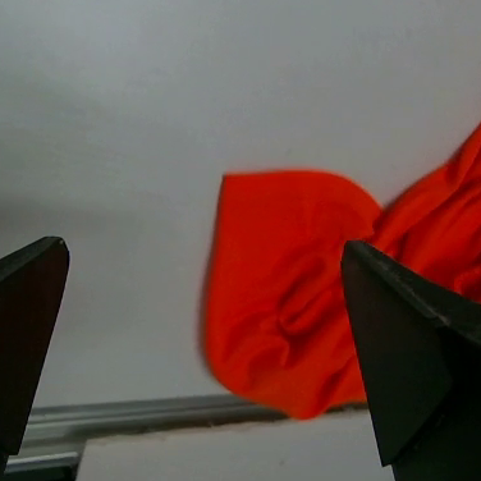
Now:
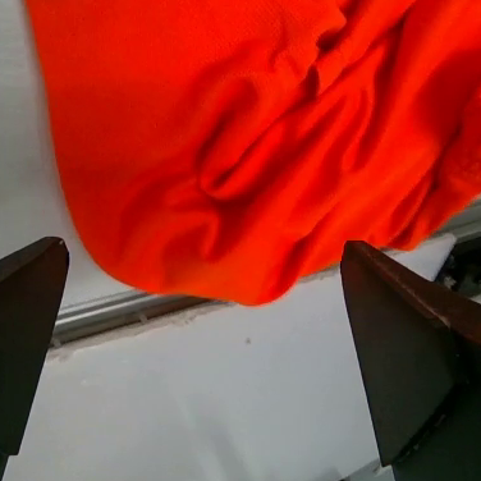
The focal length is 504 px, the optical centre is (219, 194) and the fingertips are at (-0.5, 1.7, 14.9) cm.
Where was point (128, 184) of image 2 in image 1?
[239, 313]
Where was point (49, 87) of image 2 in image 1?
[215, 251]
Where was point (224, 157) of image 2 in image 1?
[296, 305]
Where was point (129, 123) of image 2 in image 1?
[248, 275]
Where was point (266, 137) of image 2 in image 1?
[322, 295]
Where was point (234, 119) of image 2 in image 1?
[306, 281]
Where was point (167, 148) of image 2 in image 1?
[263, 293]
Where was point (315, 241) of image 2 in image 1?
[345, 374]
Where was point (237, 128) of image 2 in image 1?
[306, 287]
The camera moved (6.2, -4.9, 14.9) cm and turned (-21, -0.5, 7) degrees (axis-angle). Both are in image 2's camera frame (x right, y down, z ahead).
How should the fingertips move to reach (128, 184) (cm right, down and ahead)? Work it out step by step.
In image 1: (239, 313)
Lens distortion: small
Corrected for the turn = (239, 313) rotated by (21, 0.5, -7) degrees = (246, 123)
Parallax in x = 246 - 128 = 118 px
Pixels from centre = 246 - 219 = 27 px
Depth = (focal length · move right - pixels from centre · move ahead) / parallax = (504 · 6.2 - 27 · 14.9) / 118 = (3124.8 - 402.3) / 118 = 2722.5 / 118 = 23.1 cm
Right of the camera = (x - centre x) · depth / focal length = (128 - 219) · 23.1 / 504 = -4.2 cm
Down from the camera = (y - centre y) · depth / focal length = (184 - 194) · 23.1 / 504 = -0.5 cm
Offset = (right, down, depth) - fingertips = (-4.2, -0.5, 23.1) - (-0.5, 1.7, 14.9) = (-3.7, -2.2, 8.2) cm
Between the fingers? no
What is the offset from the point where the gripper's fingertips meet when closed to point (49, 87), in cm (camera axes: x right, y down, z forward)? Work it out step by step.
In image 1: (215, 251)
Lens distortion: small
Corrected for the turn = (215, 251) rotated by (21, 0.5, -7) degrees = (215, 63)
Parallax in x = 215 - 49 = 166 px
Pixels from centre = 215 - 219 = -4 px
Depth = (focal length · move right - pixels from centre · move ahead) / parallax = (504 · 6.2 - (-4) · 14.9) / 166 = (3124.8 - (-59.6)) / 166 = 3184.4 / 166 = 19.2 cm
Right of the camera = (x - centre x) · depth / focal length = (49 - 219) · 19.2 / 504 = -6.5 cm
Down from the camera = (y - centre y) · depth / focal length = (87 - 194) · 19.2 / 504 = -4.1 cm
Offset = (right, down, depth) - fingertips = (-6.5, -4.1, 19.2) - (-0.5, 1.7, 14.9) = (-6.0, -5.8, 4.3) cm
Between the fingers? no
